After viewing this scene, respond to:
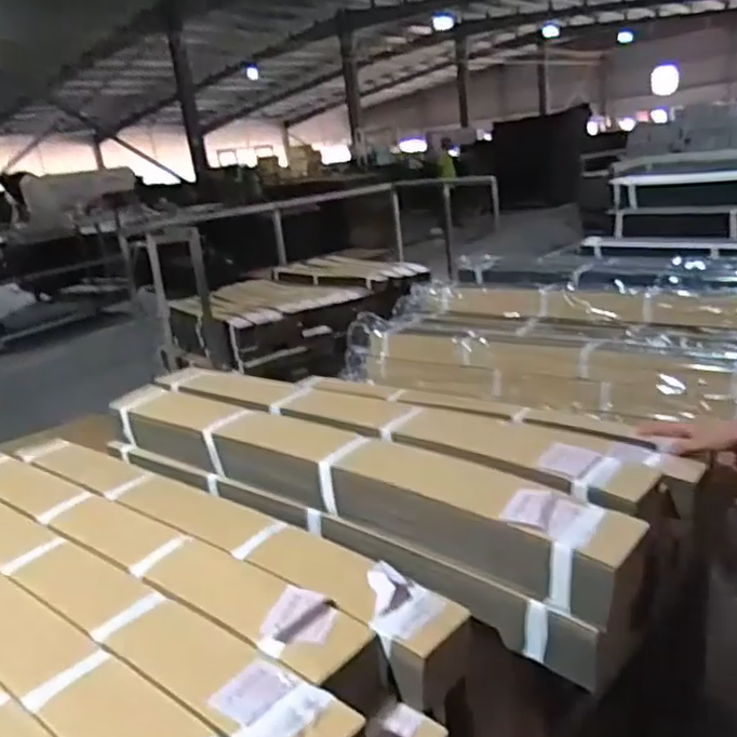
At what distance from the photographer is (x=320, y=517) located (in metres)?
0.95

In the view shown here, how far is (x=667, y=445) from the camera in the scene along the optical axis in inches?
47.06

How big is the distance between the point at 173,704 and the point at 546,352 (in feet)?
3.81

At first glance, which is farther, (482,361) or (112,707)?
(482,361)

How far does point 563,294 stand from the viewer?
5.943 feet

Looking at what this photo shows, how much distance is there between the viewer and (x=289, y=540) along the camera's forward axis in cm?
88.0

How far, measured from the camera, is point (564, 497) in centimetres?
78.2

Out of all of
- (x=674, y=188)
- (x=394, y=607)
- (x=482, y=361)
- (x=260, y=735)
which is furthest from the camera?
(x=674, y=188)

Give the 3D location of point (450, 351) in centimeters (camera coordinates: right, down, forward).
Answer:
(20.4, -4.2, 169.9)

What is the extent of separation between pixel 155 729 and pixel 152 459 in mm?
722

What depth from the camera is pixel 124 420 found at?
1.26 m

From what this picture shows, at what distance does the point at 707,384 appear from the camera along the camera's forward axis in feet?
4.39

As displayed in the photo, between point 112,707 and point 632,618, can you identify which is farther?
point 632,618

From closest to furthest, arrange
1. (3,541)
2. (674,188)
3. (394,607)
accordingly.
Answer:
(394,607) < (3,541) < (674,188)

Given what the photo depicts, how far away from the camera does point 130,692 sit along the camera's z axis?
0.67 m

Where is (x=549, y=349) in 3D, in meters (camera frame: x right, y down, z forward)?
(0.419, -0.044, 1.571)

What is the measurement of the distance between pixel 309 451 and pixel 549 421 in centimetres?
51.8

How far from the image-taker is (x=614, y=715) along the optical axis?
1.56 meters

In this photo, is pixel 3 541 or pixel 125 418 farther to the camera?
pixel 125 418

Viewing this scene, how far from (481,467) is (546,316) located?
3.248 feet

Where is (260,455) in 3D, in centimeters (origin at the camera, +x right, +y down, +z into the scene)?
(-17.6, 14.2, 110.7)

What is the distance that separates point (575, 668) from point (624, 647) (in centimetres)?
55.8

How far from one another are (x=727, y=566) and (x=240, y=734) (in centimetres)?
161.1
